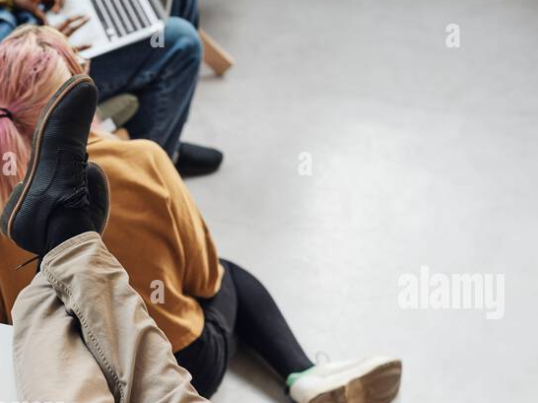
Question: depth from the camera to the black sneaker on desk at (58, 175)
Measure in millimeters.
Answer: Roughly 2769 millimeters

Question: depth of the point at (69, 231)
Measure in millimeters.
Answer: Roughly 2757 millimeters

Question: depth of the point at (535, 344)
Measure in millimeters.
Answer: Roughly 3732 millimeters

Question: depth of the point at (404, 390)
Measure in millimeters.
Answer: Roughly 3602 millimeters

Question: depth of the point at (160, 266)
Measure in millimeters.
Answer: Roughly 3120 millimeters

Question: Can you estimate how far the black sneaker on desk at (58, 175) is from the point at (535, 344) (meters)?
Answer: Roughly 1.422 meters

